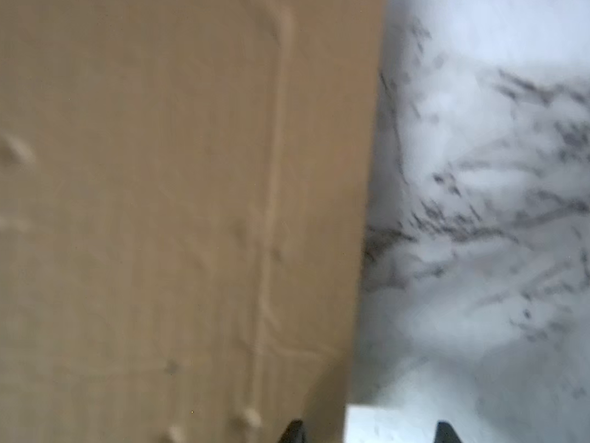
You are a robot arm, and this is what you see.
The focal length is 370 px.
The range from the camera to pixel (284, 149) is 94 millimetres.
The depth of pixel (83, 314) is 80 millimetres.
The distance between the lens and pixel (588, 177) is 78 millimetres.
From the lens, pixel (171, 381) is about 87 millimetres away.
